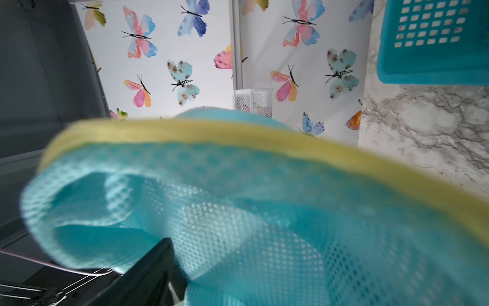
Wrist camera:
What's the camera depth reading for the rectangular teal slotted plastic basket at pixel (433,50) (millimeters)? Number only.
=> 253
Does the hand have to go higher or lower in its camera image to point at the rectangular teal slotted plastic basket at pixel (433,50)?
=> up
Where's the rectangular teal slotted plastic basket at pixel (433,50) relative to the claw, left or right?
=> right
